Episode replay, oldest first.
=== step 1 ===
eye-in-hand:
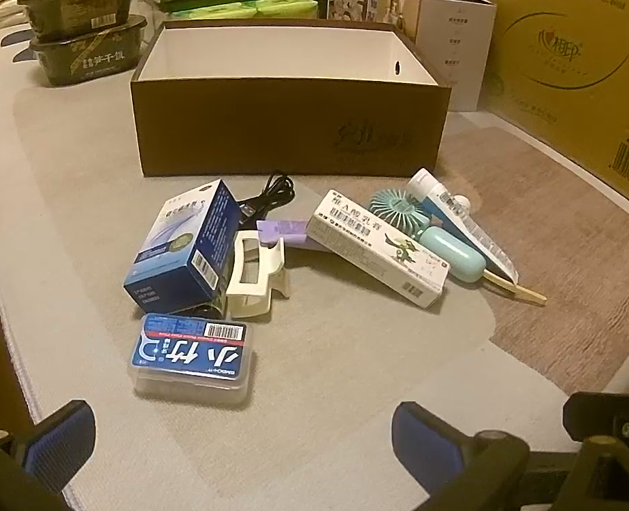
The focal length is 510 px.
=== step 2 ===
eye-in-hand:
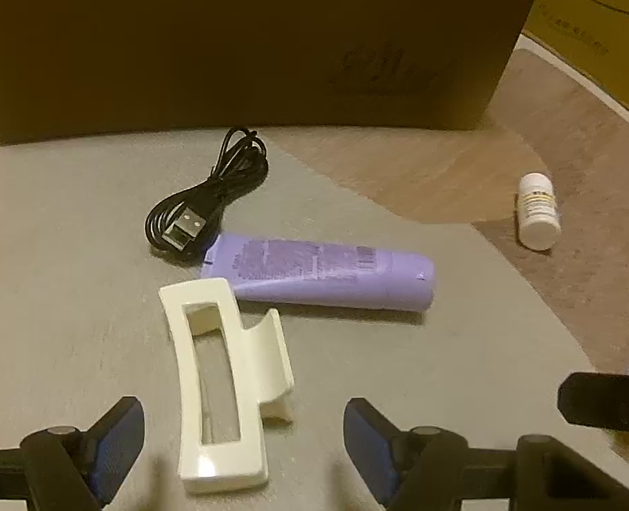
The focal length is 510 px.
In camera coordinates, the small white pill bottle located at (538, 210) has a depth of 29.0 cm.
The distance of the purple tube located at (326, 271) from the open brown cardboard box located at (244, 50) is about 13.6 cm.
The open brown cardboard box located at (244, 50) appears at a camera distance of 27.0 cm.
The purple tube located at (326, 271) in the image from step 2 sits 23.2 cm from the camera.
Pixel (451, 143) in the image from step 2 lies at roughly 35.0 cm from the camera.
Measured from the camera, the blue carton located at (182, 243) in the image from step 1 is 38.1 cm away.
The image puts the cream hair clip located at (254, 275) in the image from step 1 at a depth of 42.9 cm.
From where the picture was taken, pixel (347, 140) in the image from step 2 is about 32.9 cm away.
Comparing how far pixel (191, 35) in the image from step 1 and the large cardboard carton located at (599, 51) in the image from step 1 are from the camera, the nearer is the large cardboard carton located at (599, 51) in the image from step 1.
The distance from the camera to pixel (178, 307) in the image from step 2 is 20.2 cm.
